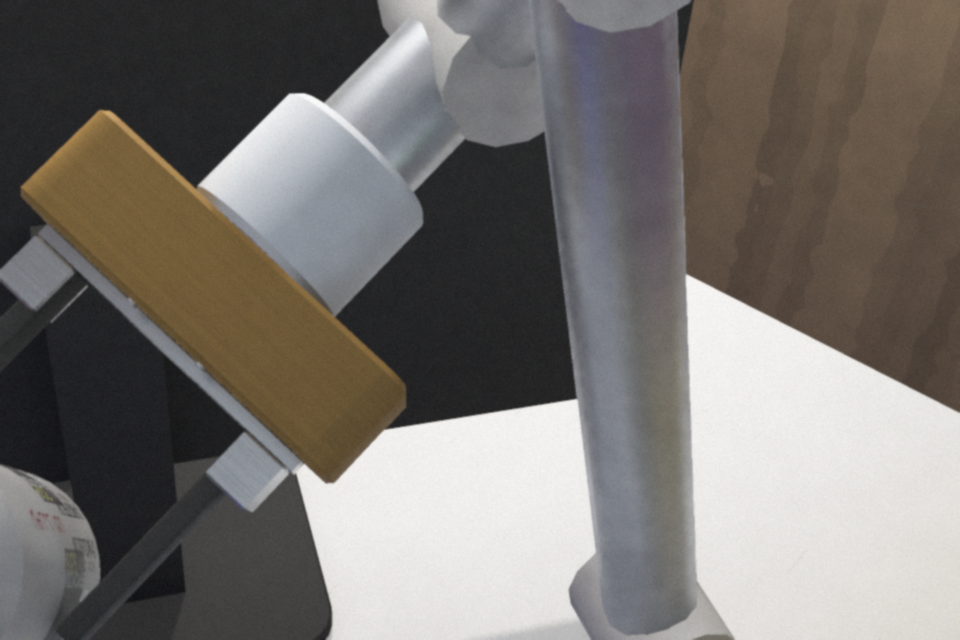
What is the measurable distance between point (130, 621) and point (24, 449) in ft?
0.42

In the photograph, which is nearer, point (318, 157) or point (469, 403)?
point (318, 157)

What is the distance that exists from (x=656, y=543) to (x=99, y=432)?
302 millimetres

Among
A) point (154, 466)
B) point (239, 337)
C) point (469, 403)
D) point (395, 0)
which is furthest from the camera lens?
point (469, 403)

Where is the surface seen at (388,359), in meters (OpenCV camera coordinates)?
(-0.052, 0.022, 0.865)

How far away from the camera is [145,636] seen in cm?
88.7

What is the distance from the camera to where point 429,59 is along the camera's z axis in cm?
57.0

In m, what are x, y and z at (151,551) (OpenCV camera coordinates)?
(-0.117, 0.083, 0.547)

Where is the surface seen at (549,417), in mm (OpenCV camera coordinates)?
(48, 67, 1054)

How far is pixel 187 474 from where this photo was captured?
3.214 feet

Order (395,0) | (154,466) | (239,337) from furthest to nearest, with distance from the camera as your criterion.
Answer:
(154,466) > (395,0) > (239,337)

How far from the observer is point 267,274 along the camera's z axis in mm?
547

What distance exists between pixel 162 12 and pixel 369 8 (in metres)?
0.09

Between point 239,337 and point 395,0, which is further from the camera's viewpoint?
point 395,0

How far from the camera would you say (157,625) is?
2.931 ft

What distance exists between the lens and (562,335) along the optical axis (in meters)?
0.89

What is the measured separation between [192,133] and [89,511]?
0.24 m

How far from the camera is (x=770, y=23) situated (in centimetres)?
136.1

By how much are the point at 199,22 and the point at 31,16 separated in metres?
0.07

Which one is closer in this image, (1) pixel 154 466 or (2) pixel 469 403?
(1) pixel 154 466

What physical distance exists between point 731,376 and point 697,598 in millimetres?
347

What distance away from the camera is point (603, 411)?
0.63m

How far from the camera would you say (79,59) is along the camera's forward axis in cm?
68.1
